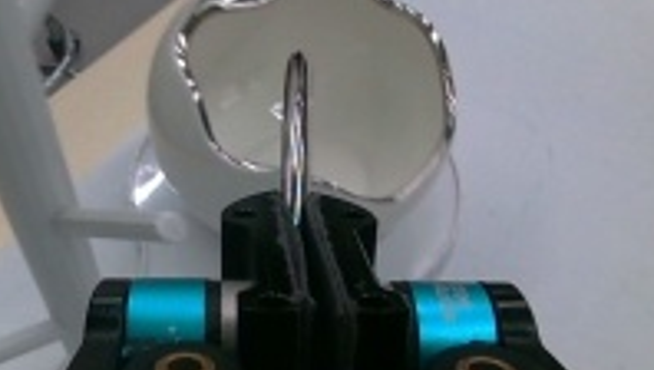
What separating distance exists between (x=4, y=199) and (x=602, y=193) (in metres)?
0.313

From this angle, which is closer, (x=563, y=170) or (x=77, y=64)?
(x=563, y=170)

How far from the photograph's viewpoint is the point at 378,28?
0.346 meters

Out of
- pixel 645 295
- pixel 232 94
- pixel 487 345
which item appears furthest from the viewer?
pixel 645 295

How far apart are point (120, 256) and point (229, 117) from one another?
86 millimetres

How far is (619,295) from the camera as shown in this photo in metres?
0.354

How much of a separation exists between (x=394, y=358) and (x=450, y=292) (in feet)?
0.041

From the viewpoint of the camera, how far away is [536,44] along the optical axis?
47.8 centimetres

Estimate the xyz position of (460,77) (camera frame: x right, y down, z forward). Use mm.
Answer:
(78, -64, 453)

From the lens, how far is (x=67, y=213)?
0.604ft

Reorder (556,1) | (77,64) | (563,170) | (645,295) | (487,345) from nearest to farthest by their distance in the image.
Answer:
(487,345) < (645,295) < (563,170) < (556,1) < (77,64)

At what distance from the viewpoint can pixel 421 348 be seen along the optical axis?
8.4 cm

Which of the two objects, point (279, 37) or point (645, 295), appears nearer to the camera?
point (279, 37)

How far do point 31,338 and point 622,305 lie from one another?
26.5cm

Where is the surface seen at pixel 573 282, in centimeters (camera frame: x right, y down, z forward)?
(11.4, 4.7, 35.7)

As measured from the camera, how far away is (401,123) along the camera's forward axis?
0.348 metres

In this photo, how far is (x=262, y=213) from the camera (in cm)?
11.7

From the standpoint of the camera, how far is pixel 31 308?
0.321 meters

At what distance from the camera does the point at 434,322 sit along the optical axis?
0.085 metres

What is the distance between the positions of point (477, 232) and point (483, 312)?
11.48 inches

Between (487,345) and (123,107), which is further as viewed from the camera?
(123,107)

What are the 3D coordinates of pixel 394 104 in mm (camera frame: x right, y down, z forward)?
(30, -38, 352)

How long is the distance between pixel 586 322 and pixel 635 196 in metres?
0.089
